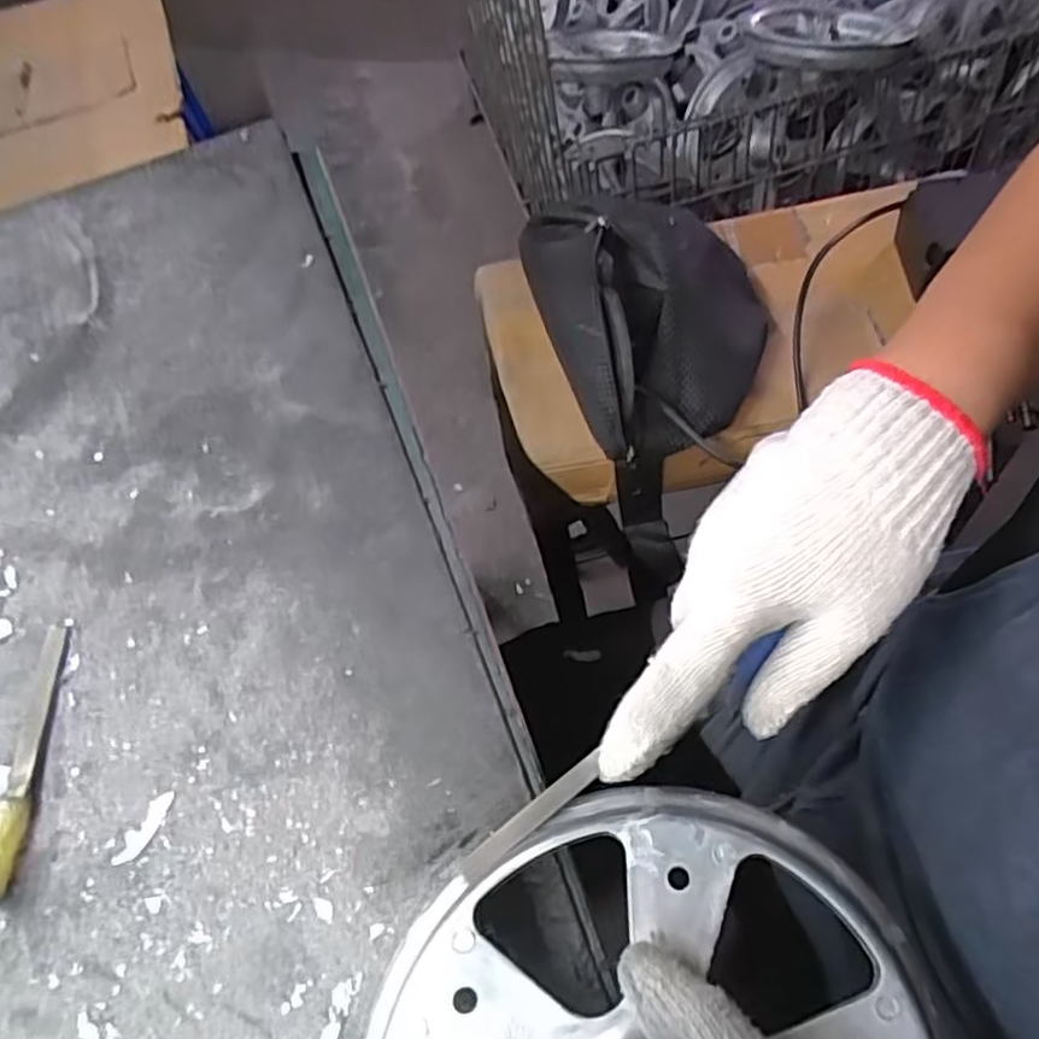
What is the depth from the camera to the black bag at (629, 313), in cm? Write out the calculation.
Opposite edges: (599, 195), (705, 441)
Actual size parallel to the image plane ≈ 19.0 cm
Size in pixels = √((705 − 599)² + (441 − 195)²) = 268 px
Focal length ≈ 760 px
Depth = focal length × actual size / size in pixels = 760 × 19.0 / 268 = 53.9 cm
